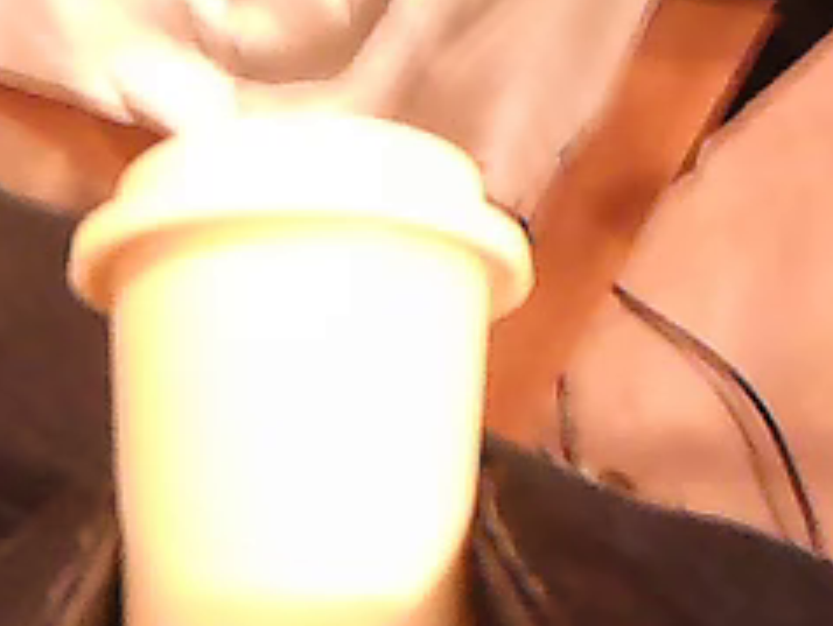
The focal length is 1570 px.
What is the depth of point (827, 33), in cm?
46.4
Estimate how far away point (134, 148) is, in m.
0.54
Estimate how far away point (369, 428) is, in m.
0.12
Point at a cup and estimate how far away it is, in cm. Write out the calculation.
Position in the image: (302, 278)
Endpoints: (117, 431), (481, 431)
Size in the image = 481 - 117 = 364 px
Real size ≈ 2.8 cm
Depth = focal length · real size / size in the image = 1570 · 2.8 / 364 = 12.1 cm
